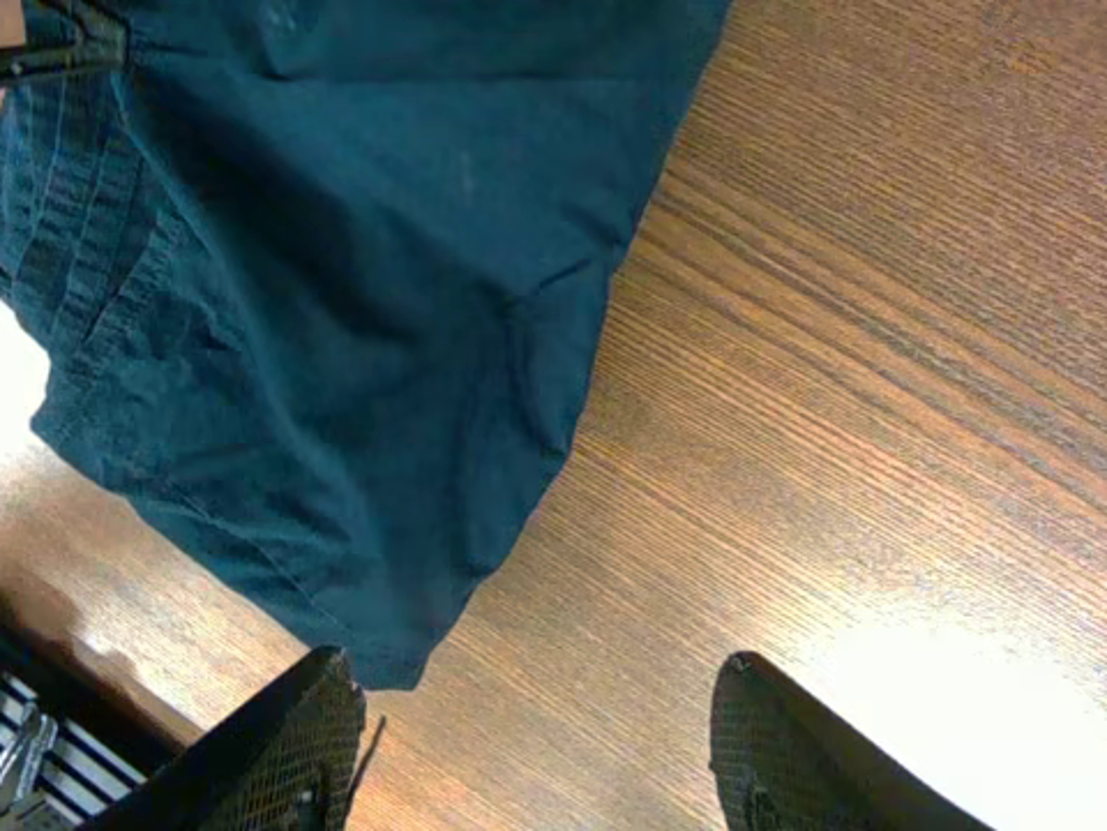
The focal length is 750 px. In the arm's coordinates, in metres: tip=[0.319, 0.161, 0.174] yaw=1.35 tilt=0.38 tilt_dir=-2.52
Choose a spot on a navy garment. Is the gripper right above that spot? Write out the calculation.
Navy garment: pixel (300, 218)
Going straight down, the gripper lands at: (685, 424)
Error right in the image ≈ -0.137 m
Error up in the image ≈ 0.073 m
Image right, in the arm's axes = (cos(yaw), sin(yaw)) = (cos(1.35), sin(1.35)) = (0.219, 0.976)
Image up, in the arm's axes = (-sin(yaw), cos(yaw)) = (-0.976, 0.219)
Move = error right × image right + error up × image up = -0.137 × (0.219, 0.976) + 0.073 × (-0.976, 0.219) = (-0.101, -0.118) m
Target = tip + move = (0.319, 0.161) + (-0.101, -0.118) = (0.218, 0.043) m
Distance to move = √((-0.101)² + (-0.118)²) = 0.155 m
Lined up (within 0.02 m)? 0.155 ≥ 0.02, so no
